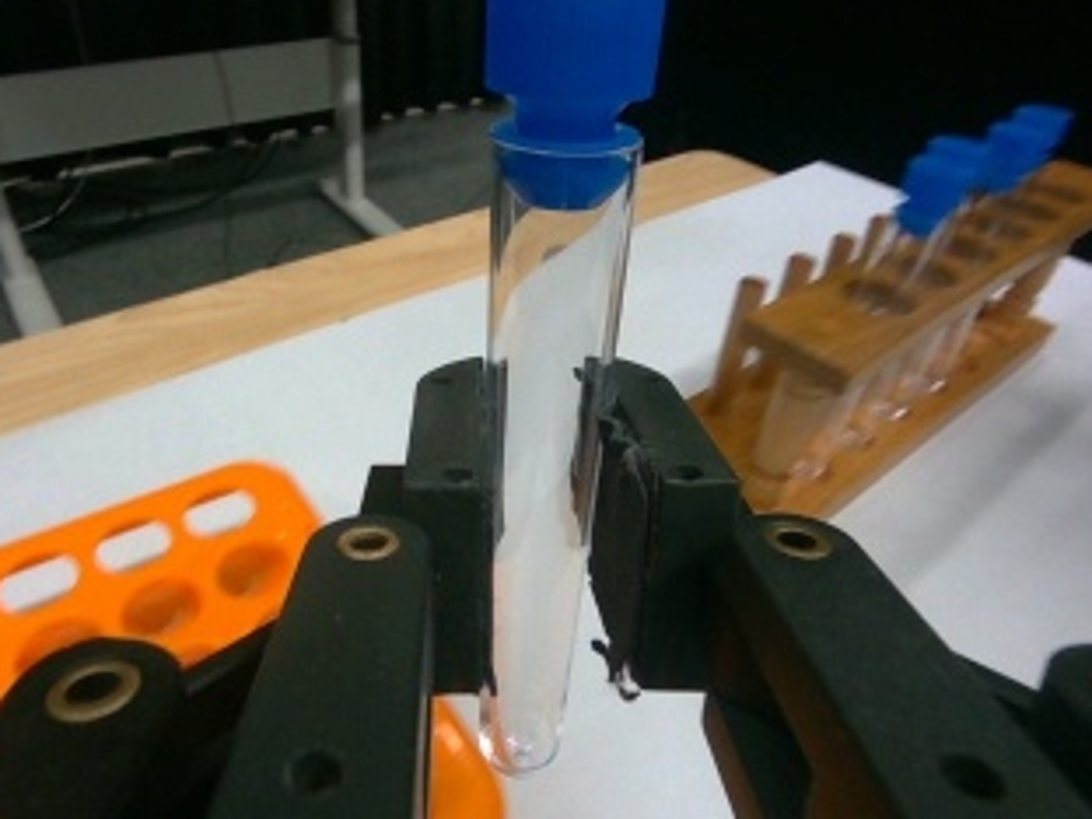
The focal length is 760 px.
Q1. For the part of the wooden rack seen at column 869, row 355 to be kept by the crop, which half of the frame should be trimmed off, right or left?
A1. left

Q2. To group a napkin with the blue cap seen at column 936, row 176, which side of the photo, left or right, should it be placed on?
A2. right

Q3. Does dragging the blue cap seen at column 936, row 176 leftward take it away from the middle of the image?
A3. no

